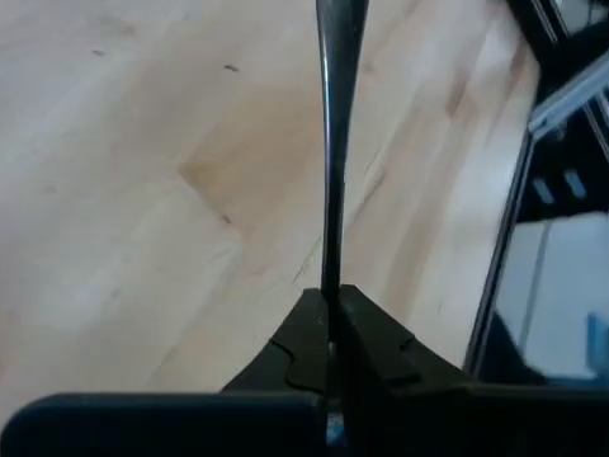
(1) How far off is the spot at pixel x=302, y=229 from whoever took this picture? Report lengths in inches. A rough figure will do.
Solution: 8
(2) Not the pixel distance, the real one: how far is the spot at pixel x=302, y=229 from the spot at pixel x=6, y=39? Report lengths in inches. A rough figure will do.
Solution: 6
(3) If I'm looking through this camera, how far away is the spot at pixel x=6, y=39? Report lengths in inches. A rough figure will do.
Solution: 5
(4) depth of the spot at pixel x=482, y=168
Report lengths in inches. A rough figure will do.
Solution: 14
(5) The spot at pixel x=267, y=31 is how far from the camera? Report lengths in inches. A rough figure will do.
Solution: 9
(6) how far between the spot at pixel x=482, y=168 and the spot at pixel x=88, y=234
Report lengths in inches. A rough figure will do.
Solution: 12
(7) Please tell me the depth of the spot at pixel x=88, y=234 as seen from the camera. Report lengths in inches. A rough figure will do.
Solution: 6
